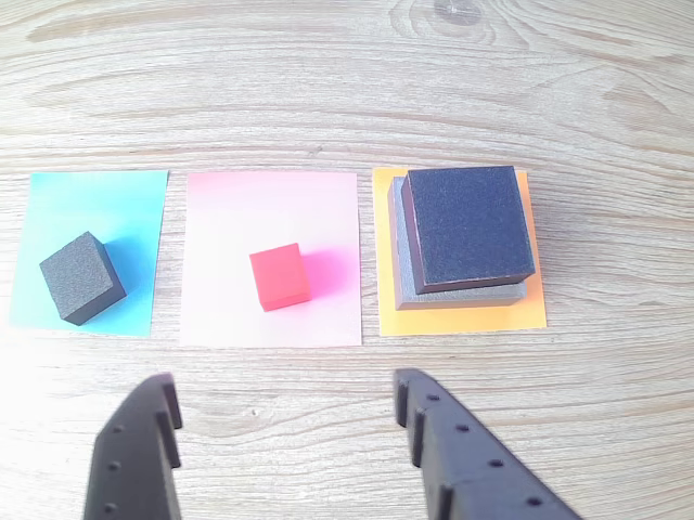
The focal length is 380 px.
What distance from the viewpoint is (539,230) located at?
0.34 meters

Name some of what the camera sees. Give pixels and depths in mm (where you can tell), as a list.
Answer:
- tiny red cube [280, 275]: 293 mm
- smaller top block [467, 225]
- small dark cube [80, 277]: 297 mm

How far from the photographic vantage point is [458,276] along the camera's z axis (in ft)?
0.88

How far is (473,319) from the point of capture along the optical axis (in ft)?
1.03

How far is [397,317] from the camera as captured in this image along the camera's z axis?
12.32 inches

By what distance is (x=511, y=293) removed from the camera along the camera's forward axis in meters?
0.30
